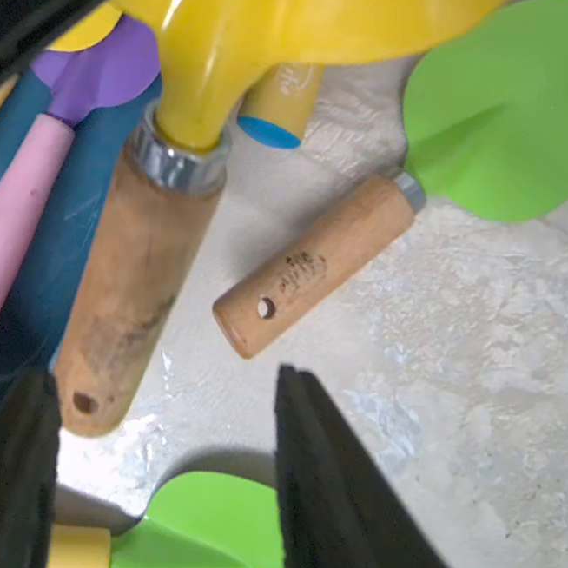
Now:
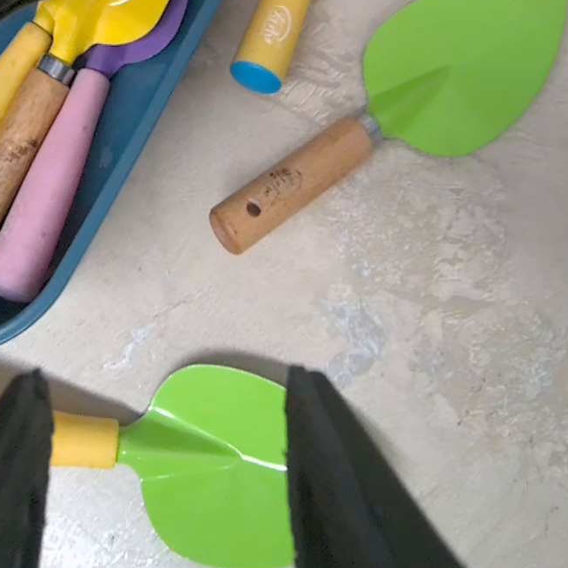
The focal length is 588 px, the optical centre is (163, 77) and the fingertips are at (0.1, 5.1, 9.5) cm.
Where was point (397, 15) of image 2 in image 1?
[448, 40]
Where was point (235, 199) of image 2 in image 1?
[245, 291]
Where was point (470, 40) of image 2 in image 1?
[540, 73]
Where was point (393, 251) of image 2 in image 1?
[435, 333]
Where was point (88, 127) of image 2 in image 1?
[38, 191]
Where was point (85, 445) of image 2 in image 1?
[73, 567]
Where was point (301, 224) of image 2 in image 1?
[324, 304]
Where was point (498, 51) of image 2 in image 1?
out of view
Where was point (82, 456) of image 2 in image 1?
out of view
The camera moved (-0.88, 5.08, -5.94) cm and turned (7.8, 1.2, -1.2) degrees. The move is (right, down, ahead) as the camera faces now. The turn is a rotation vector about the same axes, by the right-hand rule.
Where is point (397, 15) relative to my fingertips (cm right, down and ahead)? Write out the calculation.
In image 1: (448, 40)
Lens distortion: small
Without the rotation = (448, 40) rotated by (-7.8, -1.2, 1.2) degrees = (433, 126)
Parallax in y = 126 - 15 = 111 px
Pixels from centre = 126 - 77 = 49 px
Depth = (focal length · move down - pixels from centre · move ahead) / parallax = (588 · 5.08 - 49 · (-5.94)) / 111 = (2987.04 - (-291.06)) / 111 = 3278.1 / 111 = 29.5 cm
Right of the camera ≈ 11.8 cm
Down from the camera ≈ -2.9 cm
Offset = (right, down, depth) - fingertips = (11.8, -2.9, 29.5) - (0.1, 5.1, 9.5) = (11.7, -8.0, 20.0) cm
If I closed now, would that point be between the fingertips? no
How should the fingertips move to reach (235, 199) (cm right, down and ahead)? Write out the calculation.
In image 1: (245, 291)
Lens distortion: small
Without the rotation = (245, 291) rotated by (-7.8, -1.2, 1.2) degrees = (232, 388)
Parallax in y = 388 - 199 = 189 px
Pixels from centre = 388 - 77 = 311 px
Depth = (focal length · move down - pixels from centre · move ahead) / parallax = (588 · 5.08 - 311 · (-5.94)) / 189 = (2987.04 - (-1847.34)) / 189 = 4834.38 / 189 = 25.6 cm
Right of the camera ≈ 3.2 cm
Down from the camera ≈ 5.0 cm
Offset = (right, down, depth) - fingertips = (3.2, 5.0, 25.6) - (0.1, 5.1, 9.5) = (3.1, -0.1, 16.1) cm
If I closed now, would that point be between the fingertips? no
